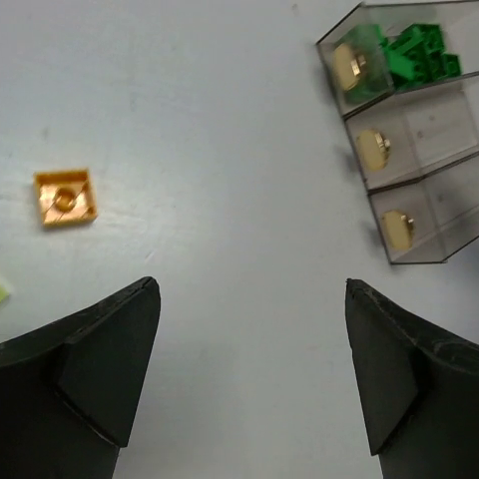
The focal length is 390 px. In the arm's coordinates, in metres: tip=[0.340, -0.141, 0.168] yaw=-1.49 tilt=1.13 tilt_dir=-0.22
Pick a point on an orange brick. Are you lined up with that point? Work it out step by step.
Orange brick: at (65, 199)
Spot straight below the gripper: (143, 295)
Gap right in the picture ≈ -0.057 m
Gap up in the picture ≈ 0.060 m
Picture right, in the arm's axes = (cos(yaw), sin(yaw)) = (cos(-1.49), sin(-1.49)) = (0.081, -0.997)
Picture up, in the arm's axes = (-sin(yaw), cos(yaw)) = (0.997, 0.081)
Move = gap right × picture right + gap up × picture up = -0.057 × (0.081, -0.997) + 0.060 × (0.997, 0.081) = (0.055, 0.062) m
Goal = tip + move = (0.340, -0.141) + (0.055, 0.062) = (0.395, -0.079) m
Length of the move = √(0.055² + 0.062²) = 0.083 m
Lined up (within 0.02 m)? 0.083 ≥ 0.02, so no
